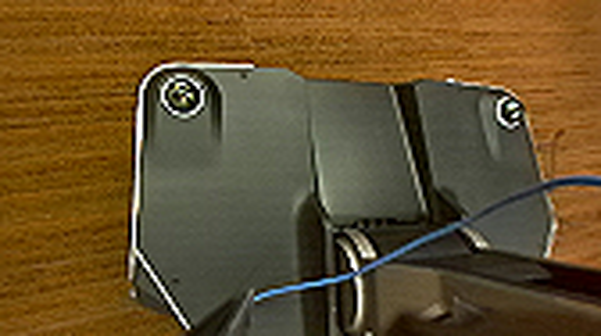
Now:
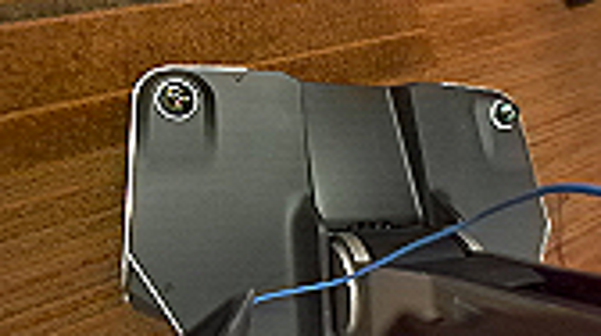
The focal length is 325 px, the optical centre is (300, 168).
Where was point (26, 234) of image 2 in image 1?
[40, 177]
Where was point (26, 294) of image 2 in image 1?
[28, 235]
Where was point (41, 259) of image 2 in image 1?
[48, 203]
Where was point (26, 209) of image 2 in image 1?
[44, 153]
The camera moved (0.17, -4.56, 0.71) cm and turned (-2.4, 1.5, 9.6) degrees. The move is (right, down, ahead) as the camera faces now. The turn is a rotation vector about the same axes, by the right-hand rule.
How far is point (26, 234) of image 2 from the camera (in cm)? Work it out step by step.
Same point in image 1: (40, 177)
Lens distortion: small
Corrected for the turn = (40, 177) rotated by (2.4, -1.5, -9.6) degrees = (31, 208)
Parallax in y = 208 - 234 = -26 px
Pixels from centre = 208 - 168 = 40 px
Depth = (focal length × move down - pixels from centre × move ahead) / parallax = (325 × (-4.56) - 40 × 0.71) / (-26) = (-1482 - 28.4) / (-26) = -1510.4 / (-26) = 58.1 cm
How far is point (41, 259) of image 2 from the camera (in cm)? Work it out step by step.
Same point in image 1: (48, 203)
Lens distortion: small
Corrected for the turn = (48, 203) rotated by (2.4, -1.5, -9.6) degrees = (44, 233)
Parallax in y = 233 - 259 = -26 px
Pixels from centre = 233 - 168 = 65 px
Depth = (focal length × move down - pixels from centre × move ahead) / parallax = (325 × (-4.56) - 65 × 0.71) / (-26) = (-1482 - 46.15) / (-26) = -1528.15 / (-26) = 58.8 cm
